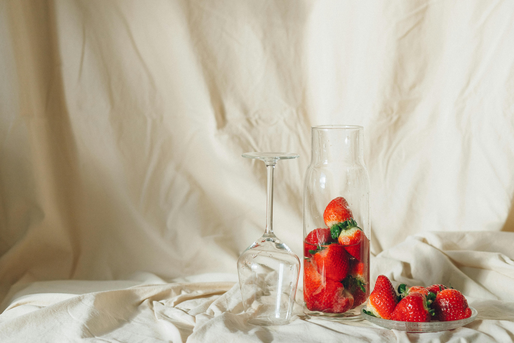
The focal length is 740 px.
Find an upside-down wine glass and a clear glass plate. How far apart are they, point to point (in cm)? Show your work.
Upside-down wine glass: at (268, 265), depth ≈ 96.1 cm
Clear glass plate: at (420, 325), depth ≈ 90.5 cm
Offset across the image ≈ 19.6 cm
Depth offset = 96.1 - 90.5 = 5.6 cm
Straight-line distance = sqrt(offset across the image^2 + depth offset^2) = sqrt(19.6^2 + 5.6^2) = 20.4 cm
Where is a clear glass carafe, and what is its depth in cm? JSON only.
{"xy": [335, 225], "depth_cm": 97.4}
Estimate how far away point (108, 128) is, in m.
1.26
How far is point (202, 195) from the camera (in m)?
1.29
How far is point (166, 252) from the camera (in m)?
1.27
